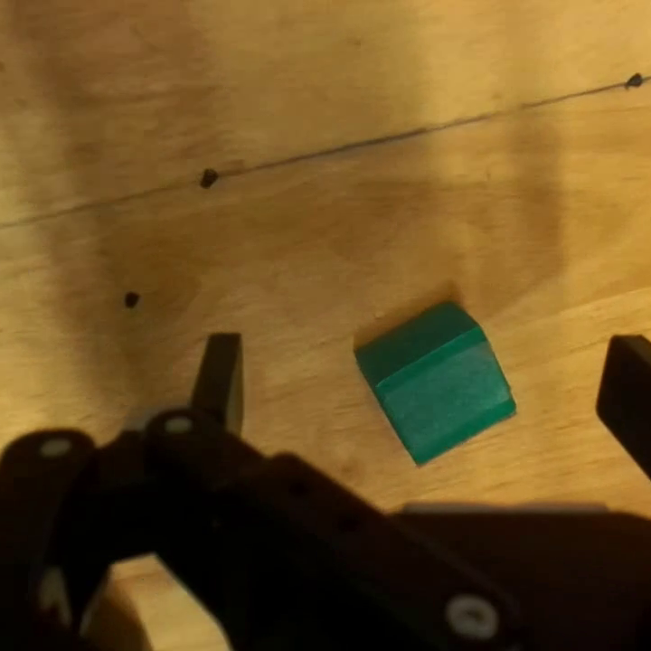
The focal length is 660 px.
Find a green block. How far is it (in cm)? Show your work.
Position in the image: (429, 364)
Edge pixels: (406, 323), (469, 437)
Span in the image = √((469 − 406)² + (437 − 323)²) = 130 px
Physical span ≈ 4.6 cm
Distance from the camera = focal length × physical span / span in the image = 660 × 4.6 / 130 = 23.4 cm
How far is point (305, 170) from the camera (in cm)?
21.1
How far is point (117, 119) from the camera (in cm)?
19.7
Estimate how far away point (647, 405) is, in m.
0.14
